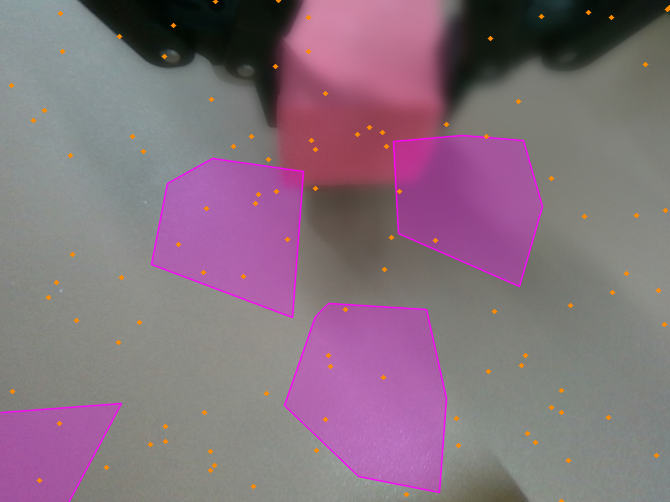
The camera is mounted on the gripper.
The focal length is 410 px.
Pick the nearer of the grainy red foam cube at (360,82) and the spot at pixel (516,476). the grainy red foam cube at (360,82)
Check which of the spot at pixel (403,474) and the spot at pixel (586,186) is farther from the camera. the spot at pixel (586,186)
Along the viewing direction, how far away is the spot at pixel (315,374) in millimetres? 182 mm
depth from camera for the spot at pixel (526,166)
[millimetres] 210 mm
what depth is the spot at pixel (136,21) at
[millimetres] 93 mm
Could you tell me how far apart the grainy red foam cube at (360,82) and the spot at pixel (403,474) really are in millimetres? 157 mm
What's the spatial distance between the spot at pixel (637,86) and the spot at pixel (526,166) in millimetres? 85 mm
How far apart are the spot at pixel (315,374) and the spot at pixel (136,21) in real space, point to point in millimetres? 146 mm
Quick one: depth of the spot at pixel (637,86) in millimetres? 224 mm
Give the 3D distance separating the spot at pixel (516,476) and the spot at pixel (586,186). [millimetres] 144 mm
